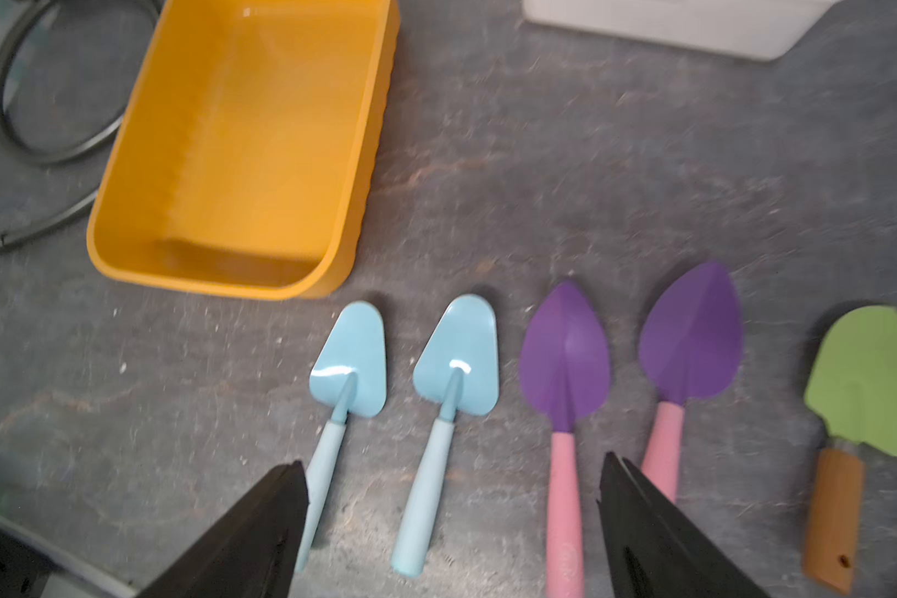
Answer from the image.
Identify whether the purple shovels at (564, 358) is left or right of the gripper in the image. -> right
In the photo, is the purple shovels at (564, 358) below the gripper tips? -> no
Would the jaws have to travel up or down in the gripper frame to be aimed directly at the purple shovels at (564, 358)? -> down
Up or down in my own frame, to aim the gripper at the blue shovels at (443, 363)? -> down
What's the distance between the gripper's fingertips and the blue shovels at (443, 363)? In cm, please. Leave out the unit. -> 22.6
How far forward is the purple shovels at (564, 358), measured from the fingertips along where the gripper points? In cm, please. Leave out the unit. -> 18.8
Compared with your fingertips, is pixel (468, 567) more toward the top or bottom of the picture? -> bottom
